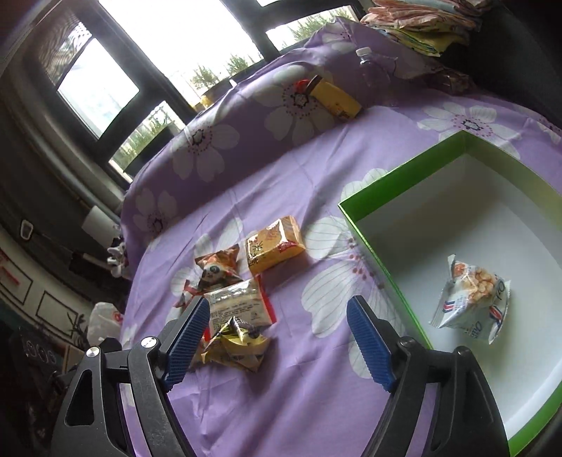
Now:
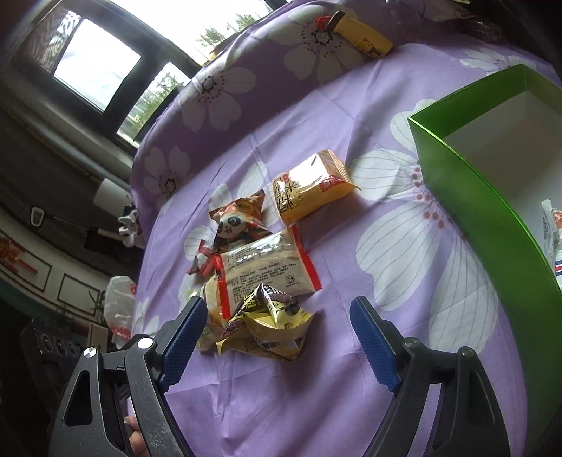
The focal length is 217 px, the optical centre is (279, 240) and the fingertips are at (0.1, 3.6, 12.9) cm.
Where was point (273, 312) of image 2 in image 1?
[240, 335]
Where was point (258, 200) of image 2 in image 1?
[234, 253]
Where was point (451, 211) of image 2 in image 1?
[373, 267]
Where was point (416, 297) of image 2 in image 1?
[340, 328]
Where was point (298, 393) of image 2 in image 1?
[259, 396]
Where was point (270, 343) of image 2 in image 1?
[238, 356]
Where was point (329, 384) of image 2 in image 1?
[280, 387]
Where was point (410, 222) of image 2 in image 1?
[341, 276]
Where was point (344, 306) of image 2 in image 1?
[291, 334]
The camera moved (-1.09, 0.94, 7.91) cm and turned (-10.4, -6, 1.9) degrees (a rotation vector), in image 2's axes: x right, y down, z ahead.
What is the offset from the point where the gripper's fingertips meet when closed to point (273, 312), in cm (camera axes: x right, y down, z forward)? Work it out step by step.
Same point in image 1: (240, 335)
Lens distortion: too large to triangulate
Estimated depth ≈ 14.6 cm
Right of the camera ≈ -0.5 cm
Down from the camera ≈ 5.1 cm
Offset = (right, down, depth) - fingertips = (-0.5, 5.1, 14.6) - (0.1, 3.6, 12.9) = (-0.6, 1.5, 1.7) cm
Between the fingers? maybe
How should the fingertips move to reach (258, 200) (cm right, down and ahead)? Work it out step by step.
Same point in image 1: (234, 253)
Lens distortion: small
Corrected for the turn = (234, 253) rotated by (10.4, 6, -1.9) degrees = (257, 215)
Shift in y = 215 - 200 = 15 px
Pixels from centre = 215 - 240 = -25 px
Depth = (focal length * move down - pixels from centre * move ahead) / shift = (217 * 0.94 - (-25) * 7.91) / 15 = (203.98 - (-197.75)) / 15 = 401.73 / 15 = 26.8 cm
Right of the camera = (x - centre x) * depth / focal length = (258 - 279) * 26.8 / 217 = -2.6 cm
Down from the camera = (y - centre y) * depth / focal length = (200 - 240) * 26.8 / 217 = -4.9 cm
Offset = (right, down, depth) - fingertips = (-2.6, -4.9, 26.8) - (0.1, 3.6, 12.9) = (-2.7, -8.5, 13.9) cm
Between the fingers? no
